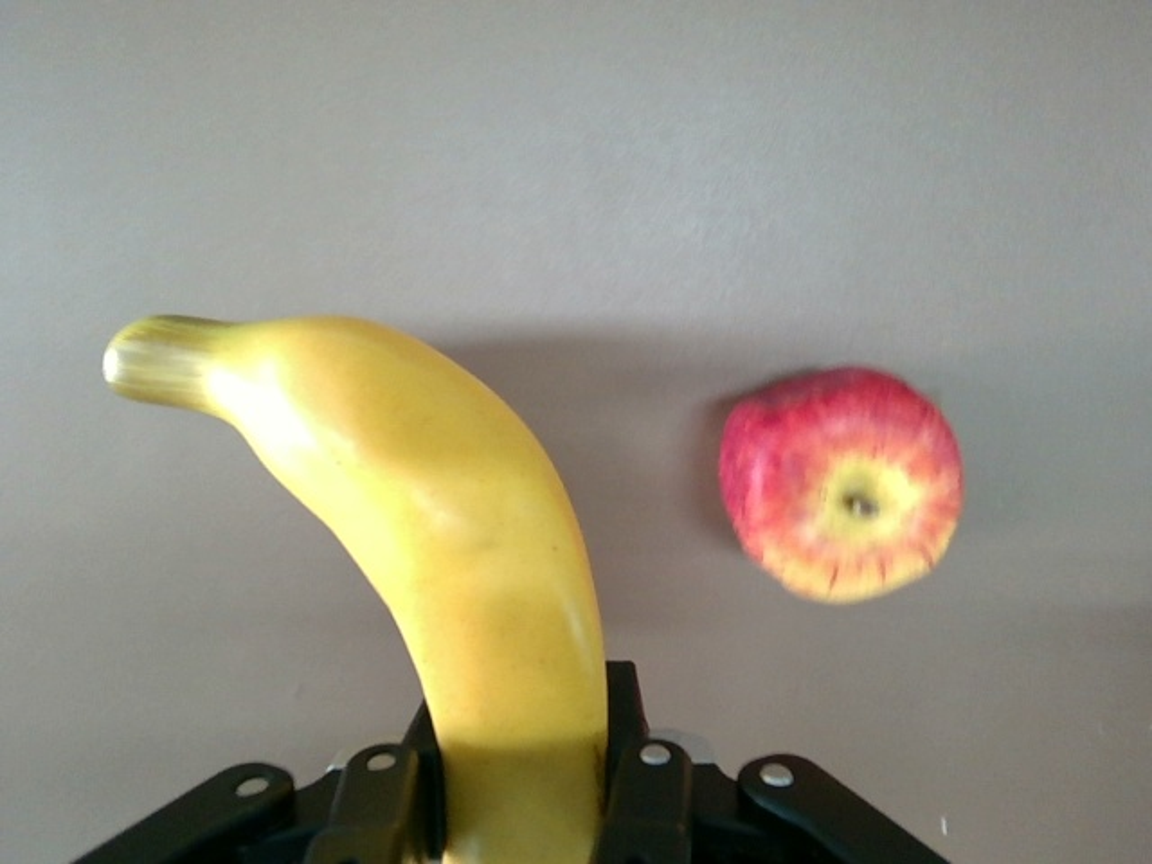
Check whether the width of the apple is under 20 cm. True or false?
Answer:
true
For the banana and the apple, which is farther from the camera?
Answer:
the apple
